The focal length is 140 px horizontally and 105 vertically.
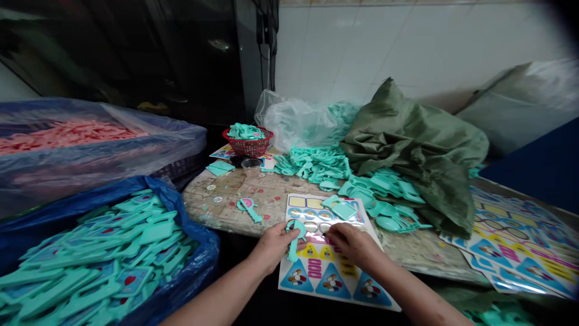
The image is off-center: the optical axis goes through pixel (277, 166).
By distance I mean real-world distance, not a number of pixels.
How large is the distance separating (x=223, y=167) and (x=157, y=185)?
19.9 cm

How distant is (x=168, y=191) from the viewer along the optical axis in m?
0.38

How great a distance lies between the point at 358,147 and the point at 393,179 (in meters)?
0.17

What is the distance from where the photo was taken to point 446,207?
1.298 feet

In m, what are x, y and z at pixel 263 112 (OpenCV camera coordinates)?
(-0.058, -0.310, 0.609)

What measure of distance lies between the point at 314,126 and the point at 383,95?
16.99 inches

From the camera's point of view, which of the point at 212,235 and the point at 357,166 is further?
the point at 357,166

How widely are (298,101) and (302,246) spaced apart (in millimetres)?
610

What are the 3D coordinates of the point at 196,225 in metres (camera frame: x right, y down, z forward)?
(-0.176, 0.170, 0.312)

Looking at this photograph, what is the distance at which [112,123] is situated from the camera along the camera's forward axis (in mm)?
772

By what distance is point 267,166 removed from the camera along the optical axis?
546mm

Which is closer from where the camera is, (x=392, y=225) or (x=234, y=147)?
(x=392, y=225)

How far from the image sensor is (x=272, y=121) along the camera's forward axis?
20.45 inches

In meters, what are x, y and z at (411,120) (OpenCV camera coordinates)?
(0.650, -0.298, 0.680)

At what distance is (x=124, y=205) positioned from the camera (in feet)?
1.22

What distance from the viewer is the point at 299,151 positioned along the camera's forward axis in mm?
581

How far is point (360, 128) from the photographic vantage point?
63.1 centimetres

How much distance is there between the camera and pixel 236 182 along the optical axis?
18.46 inches

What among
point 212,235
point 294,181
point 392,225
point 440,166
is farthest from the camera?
point 440,166

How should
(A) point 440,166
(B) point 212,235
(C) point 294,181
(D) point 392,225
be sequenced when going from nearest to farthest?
1. (B) point 212,235
2. (D) point 392,225
3. (C) point 294,181
4. (A) point 440,166

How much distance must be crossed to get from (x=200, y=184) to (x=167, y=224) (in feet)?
0.56

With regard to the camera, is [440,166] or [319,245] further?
[440,166]

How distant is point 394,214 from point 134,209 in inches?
26.52
